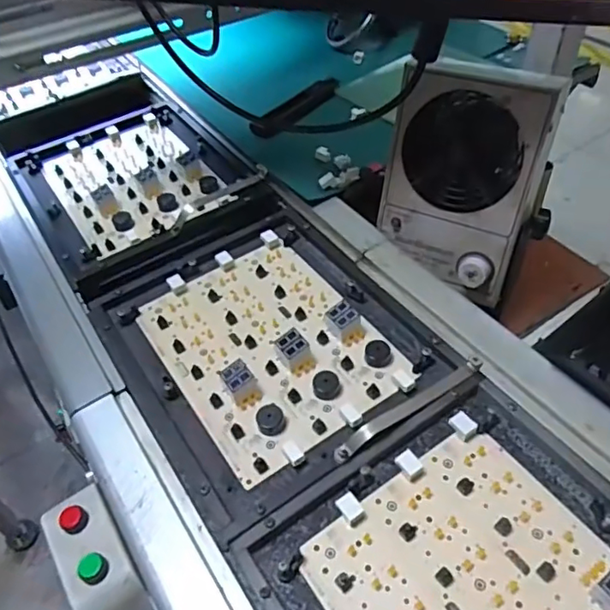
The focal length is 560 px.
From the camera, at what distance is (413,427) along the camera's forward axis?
16.42 inches

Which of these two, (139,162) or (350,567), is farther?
(139,162)

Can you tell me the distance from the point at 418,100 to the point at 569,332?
25.6cm

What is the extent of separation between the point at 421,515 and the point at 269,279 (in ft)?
0.851

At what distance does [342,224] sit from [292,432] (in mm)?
242

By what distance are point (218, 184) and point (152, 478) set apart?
1.170 ft

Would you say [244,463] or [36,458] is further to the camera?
[36,458]

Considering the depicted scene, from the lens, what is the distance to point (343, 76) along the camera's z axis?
0.824 metres

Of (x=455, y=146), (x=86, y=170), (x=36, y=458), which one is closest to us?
(x=455, y=146)

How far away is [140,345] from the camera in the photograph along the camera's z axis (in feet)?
1.625

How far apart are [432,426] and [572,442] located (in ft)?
0.323

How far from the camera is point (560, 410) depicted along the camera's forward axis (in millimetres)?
412

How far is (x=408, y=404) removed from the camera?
0.428 metres

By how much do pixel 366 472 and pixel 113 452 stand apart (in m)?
0.188

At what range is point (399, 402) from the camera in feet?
1.425

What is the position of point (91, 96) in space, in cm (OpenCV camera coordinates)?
(-32.6, -31.9, 85.3)

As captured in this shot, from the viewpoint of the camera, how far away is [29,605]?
3.448ft

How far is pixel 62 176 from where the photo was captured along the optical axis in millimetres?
682

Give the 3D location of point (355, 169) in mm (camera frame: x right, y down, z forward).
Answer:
(57, -154, 633)

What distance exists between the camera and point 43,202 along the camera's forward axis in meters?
0.633

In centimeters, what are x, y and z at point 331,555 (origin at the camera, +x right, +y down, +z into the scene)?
(1.8, 16.5, 36.9)

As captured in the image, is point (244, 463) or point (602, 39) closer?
point (244, 463)

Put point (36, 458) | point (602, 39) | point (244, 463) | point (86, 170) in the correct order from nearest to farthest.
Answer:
1. point (244, 463)
2. point (86, 170)
3. point (36, 458)
4. point (602, 39)
